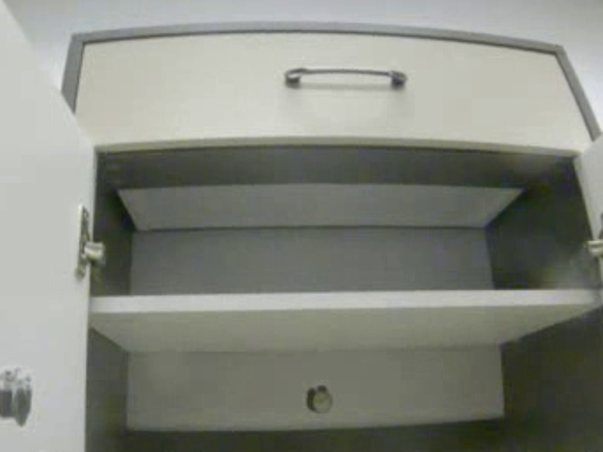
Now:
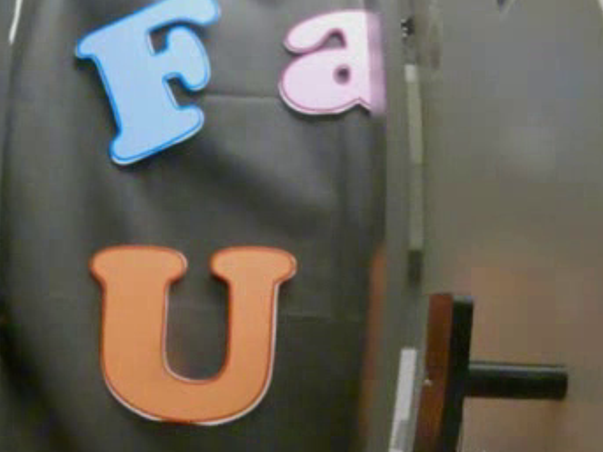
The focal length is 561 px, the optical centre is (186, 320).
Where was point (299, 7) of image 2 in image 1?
hidden
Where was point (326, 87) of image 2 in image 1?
hidden
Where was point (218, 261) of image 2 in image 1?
hidden
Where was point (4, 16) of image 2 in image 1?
out of view
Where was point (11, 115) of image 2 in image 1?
out of view
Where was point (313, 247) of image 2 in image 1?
hidden
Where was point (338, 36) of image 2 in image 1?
hidden
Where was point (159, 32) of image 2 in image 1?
out of view
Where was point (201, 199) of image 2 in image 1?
out of view
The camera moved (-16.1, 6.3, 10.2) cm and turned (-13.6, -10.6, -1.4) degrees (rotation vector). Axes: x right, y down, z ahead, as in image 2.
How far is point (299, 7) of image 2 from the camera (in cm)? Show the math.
In image 1: hidden, so can't triangulate
Depth by eye ≈ 79.0 cm
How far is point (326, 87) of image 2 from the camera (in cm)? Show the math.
In image 1: hidden, so can't triangulate
Depth by eye ≈ 79.3 cm
